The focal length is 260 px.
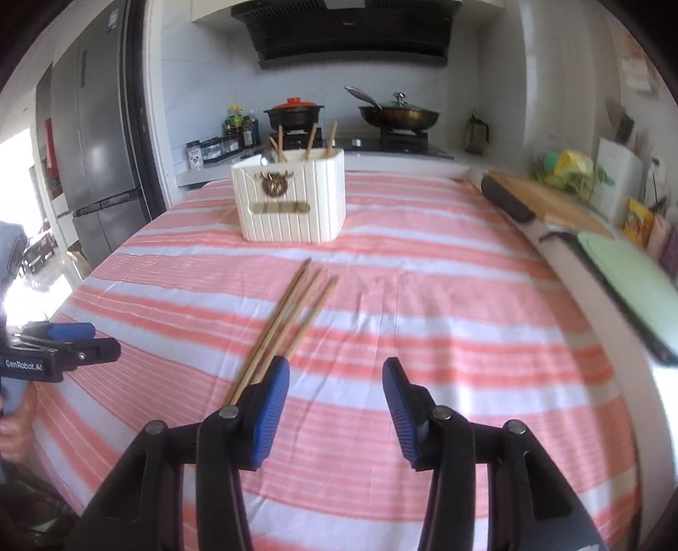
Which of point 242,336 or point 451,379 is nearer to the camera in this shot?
point 451,379

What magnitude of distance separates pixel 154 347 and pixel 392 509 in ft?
0.89

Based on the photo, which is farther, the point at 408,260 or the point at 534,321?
the point at 408,260

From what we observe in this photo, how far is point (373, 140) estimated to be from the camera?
3.334 feet

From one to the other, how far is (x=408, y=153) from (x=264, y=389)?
87.6 centimetres

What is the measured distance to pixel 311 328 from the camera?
0.25 metres

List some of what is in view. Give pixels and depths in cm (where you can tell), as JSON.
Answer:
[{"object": "pale green board", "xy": [631, 271]}, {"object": "wok", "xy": [398, 115], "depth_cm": 73.1}, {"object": "cream ribbed utensil holder", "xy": [293, 199], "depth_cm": 34.4}, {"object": "red-lidded pot", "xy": [295, 112], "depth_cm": 82.0}, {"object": "wooden cutting board", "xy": [546, 199], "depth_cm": 37.5}, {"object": "fridge", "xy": [98, 140]}]

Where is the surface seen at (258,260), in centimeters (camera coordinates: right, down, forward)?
(-10.6, -4.5, 35.0)

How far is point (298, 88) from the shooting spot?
1001 mm

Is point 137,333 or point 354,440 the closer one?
point 354,440

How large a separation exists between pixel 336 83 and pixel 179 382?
135.9 cm

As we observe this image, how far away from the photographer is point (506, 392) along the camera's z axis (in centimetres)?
17.8

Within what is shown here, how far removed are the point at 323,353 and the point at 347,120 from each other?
1.26m

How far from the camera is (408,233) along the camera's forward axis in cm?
39.4

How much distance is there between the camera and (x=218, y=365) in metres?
0.22

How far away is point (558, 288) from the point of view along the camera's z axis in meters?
0.28

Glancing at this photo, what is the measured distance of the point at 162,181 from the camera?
2.420 ft

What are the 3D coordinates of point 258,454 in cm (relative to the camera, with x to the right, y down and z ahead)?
(-2.2, 4.6, 6.1)
